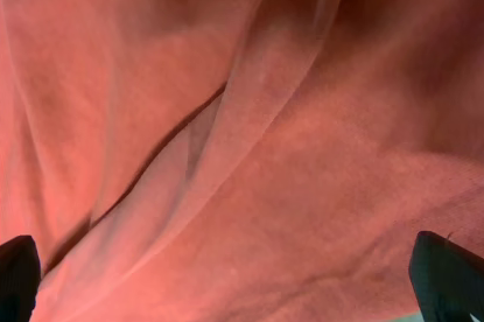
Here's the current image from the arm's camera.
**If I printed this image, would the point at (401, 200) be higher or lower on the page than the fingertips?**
In the image, the point at (401, 200) appears higher than the fingertips.

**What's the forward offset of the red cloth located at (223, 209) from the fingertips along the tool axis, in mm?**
Looks like 67mm.

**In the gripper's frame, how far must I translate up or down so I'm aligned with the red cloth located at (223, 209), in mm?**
Move the gripper 33mm down.

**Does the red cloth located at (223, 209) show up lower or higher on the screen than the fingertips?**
In the image, the red cloth located at (223, 209) appears higher than the fingertips.

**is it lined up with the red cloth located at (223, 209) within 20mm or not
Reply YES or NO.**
NO

